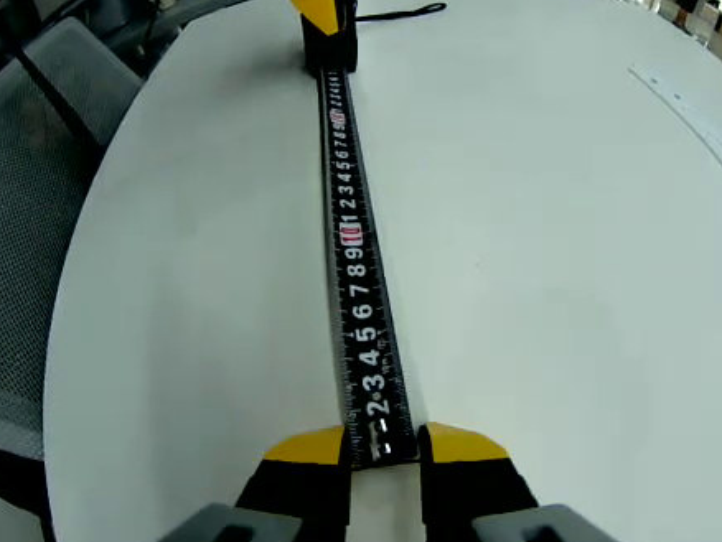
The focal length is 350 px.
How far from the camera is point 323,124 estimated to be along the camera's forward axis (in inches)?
8.25

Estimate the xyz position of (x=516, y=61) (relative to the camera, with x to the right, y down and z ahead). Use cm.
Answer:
(14.3, -19.8, 26.2)

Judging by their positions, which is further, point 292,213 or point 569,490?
point 292,213

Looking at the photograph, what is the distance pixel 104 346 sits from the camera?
15.6 centimetres

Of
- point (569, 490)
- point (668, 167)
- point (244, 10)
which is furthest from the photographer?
point (244, 10)

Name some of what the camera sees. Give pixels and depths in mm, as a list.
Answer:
- drawn-out blade (353, 219): 166 mm

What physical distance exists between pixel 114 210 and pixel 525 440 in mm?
289

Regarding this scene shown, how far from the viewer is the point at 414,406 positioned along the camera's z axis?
131 millimetres

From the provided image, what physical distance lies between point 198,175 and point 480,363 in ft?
0.677

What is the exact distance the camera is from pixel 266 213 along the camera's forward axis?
7.43 inches

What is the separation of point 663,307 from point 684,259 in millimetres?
47

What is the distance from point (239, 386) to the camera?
14.1 centimetres

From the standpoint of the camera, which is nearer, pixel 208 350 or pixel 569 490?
pixel 569 490

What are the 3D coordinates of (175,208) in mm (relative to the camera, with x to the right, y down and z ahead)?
(-121, -39, 201)

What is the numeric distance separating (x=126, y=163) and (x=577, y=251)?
0.335 metres

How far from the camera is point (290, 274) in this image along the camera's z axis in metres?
0.167

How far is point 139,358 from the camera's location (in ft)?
0.496

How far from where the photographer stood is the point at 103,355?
0.503 ft
